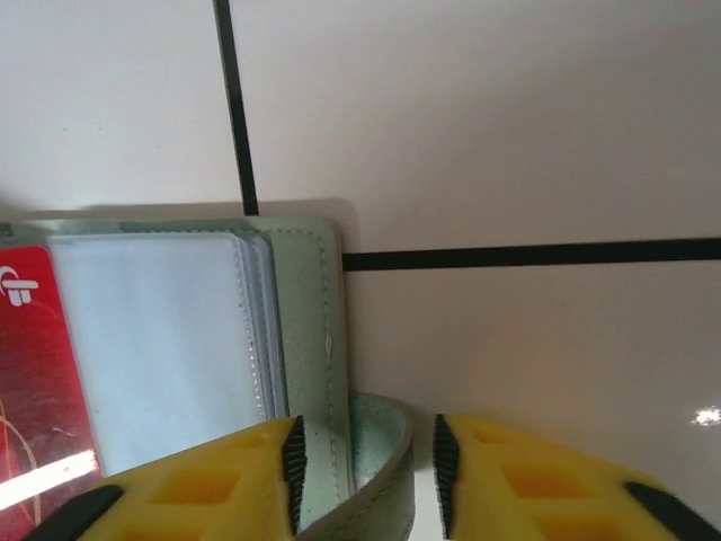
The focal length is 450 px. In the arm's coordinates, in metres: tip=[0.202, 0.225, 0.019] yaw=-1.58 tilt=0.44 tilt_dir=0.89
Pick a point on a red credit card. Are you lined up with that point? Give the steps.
Red credit card: pixel (49, 464)
Spot straight below the gripper: (369, 439)
Gap right in the image ~ -0.101 m
Gap up in the image ~ -0.027 m
Image right, in the arm's axes = (cos(yaw), sin(yaw)) = (cos(-1.58), sin(-1.58)) = (-0.009, -1.000)
Image up, in the arm's axes = (-sin(yaw), cos(yaw)) = (1.000, -0.009)
Move = gap right * image right + gap up * image up = -0.101 * (-0.009, -1.000) + (-0.027) * (1.000, -0.009) = (-0.026, 0.101) m
Goal = tip + move = (0.202, 0.225) + (-0.026, 0.101) = (0.176, 0.326) m
Distance to move = sqrt((-0.026)**2 + 0.101**2) = 0.104 m
Lined up (within 0.02 m)? 0.104 >= 0.02, so no
